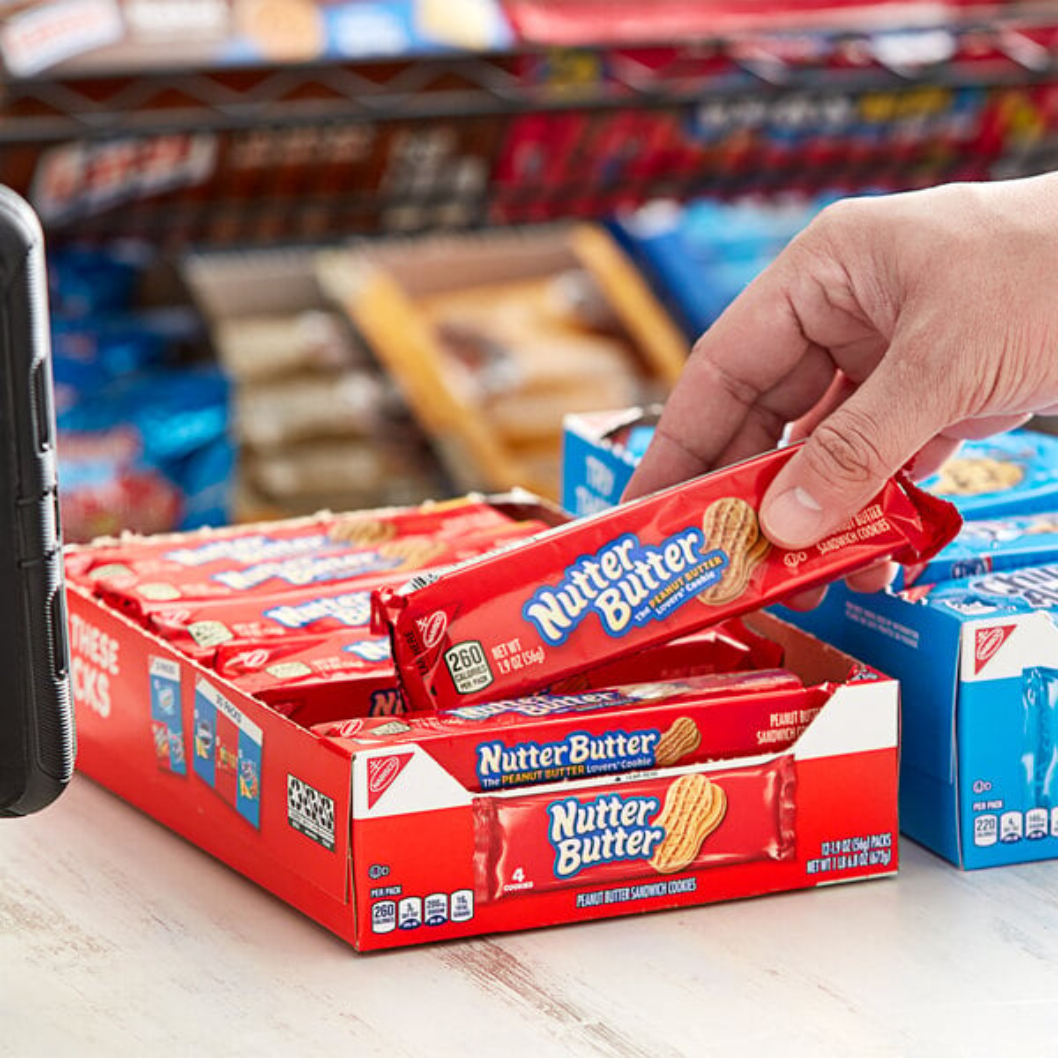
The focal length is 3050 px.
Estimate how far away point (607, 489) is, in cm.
108.8
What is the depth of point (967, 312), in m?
0.92
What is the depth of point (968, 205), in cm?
93.3
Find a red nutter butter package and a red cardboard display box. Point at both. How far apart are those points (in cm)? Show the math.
Red nutter butter package: at (628, 584), depth: about 90.5 cm
Red cardboard display box: at (471, 840), depth: about 86.5 cm
Gap in the image plane: about 8.5 cm
Depth gap = 90.5 - 86.5 = 4.0 cm
Total distance = sqrt(gap in the image plane^2 + depth gap^2) = sqrt(8.5^2 + 4.0^2) = 9.4 cm
